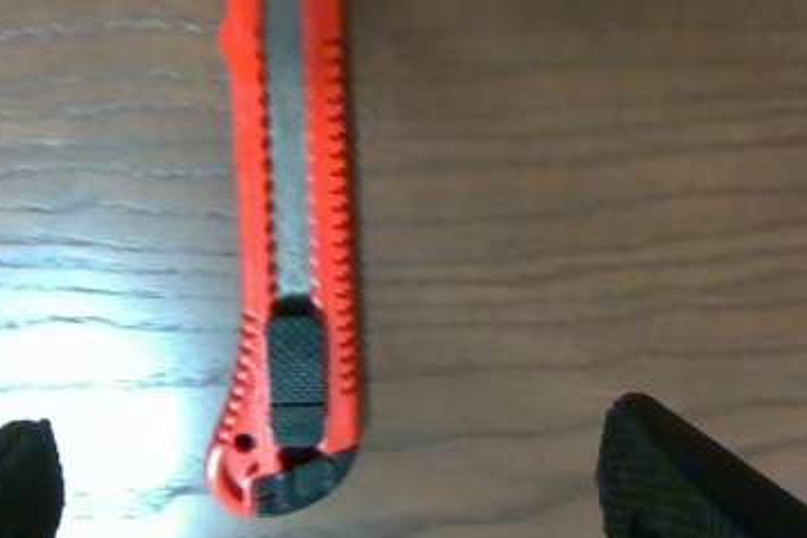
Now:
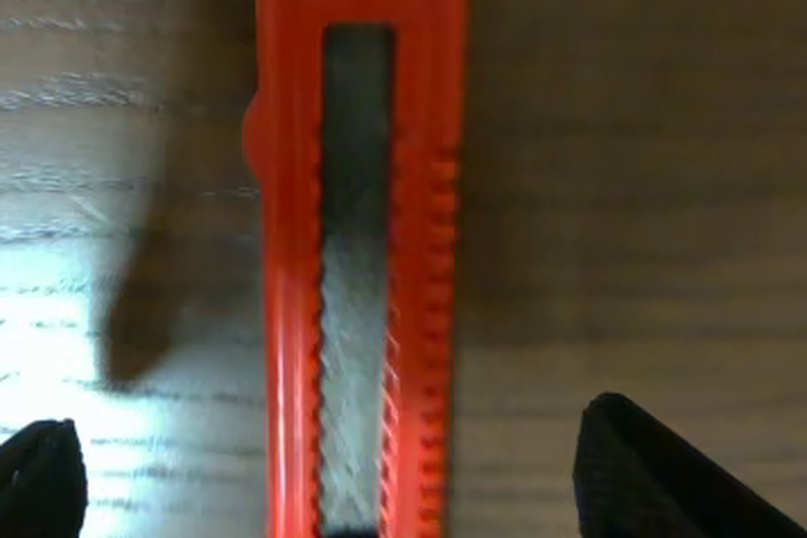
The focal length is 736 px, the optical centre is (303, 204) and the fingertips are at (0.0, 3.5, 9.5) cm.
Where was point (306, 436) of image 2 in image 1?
[261, 226]
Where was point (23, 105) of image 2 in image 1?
[95, 29]
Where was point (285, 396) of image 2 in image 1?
[249, 205]
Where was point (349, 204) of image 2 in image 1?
[279, 73]
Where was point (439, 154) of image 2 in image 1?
[328, 42]
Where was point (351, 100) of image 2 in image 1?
[278, 12]
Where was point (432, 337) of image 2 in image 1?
[335, 156]
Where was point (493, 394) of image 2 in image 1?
[384, 208]
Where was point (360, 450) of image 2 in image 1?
[297, 239]
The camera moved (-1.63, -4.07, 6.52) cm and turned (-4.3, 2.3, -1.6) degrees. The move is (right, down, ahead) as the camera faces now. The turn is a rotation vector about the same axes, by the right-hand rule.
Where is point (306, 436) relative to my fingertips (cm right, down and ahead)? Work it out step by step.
Same point in image 1: (261, 226)
Lens distortion: small
Corrected for the turn = (261, 226) rotated by (4.3, -2.3, 1.6) degrees = (231, 169)
Disparity in y = 169 - 436 = -267 px
Pixels from centre = 169 - 204 = -35 px
Depth = (focal length * move down - pixels from centre * move ahead) / disparity = (736 * (-4.07) - (-35) * 6.52) / (-267) = (-2995.52 - (-228.2)) / (-267) = -2767.32 / (-267) = 10.4 cm
Right of the camera = (x - centre x) * depth / focal length = (306 - 303) * 10.4 / 736 = 0.0 cm
Down from the camera = (y - centre y) * depth / focal length = (436 - 204) * 10.4 / 736 = 3.3 cm
Offset = (right, down, depth) - fingertips = (0.0, 3.3, 10.4) - (0.0, 3.5, 9.5) = (0.0, -0.2, 0.9) cm
Between the fingers? maybe
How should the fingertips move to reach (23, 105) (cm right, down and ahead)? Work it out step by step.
Same point in image 1: (95, 29)
Lens distortion: small
Corrected for the turn = (95, 29) rotated by (4.3, -2.3, 1.6) degrees = (64, -40)
Disparity in y = -40 - 105 = -145 px
Pixels from centre = -40 - 204 = -244 px
Depth = (focal length * move down - pixels from centre * move ahead) / disparity = (736 * (-4.07) - (-244) * 6.52) / (-145) = (-2995.52 - (-1590.88)) / (-145) = -1404.64 / (-145) = 9.7 cm
Right of the camera = (x - centre x) * depth / focal length = (23 - 303) * 9.7 / 736 = -3.7 cm
Down from the camera = (y - centre y) * depth / focal length = (105 - 204) * 9.7 / 736 = -1.3 cm
Offset = (right, down, depth) - fingertips = (-3.7, -1.3, 9.7) - (0.0, 3.5, 9.5) = (-3.7, -4.8, 0.2) cm
Between the fingers? no
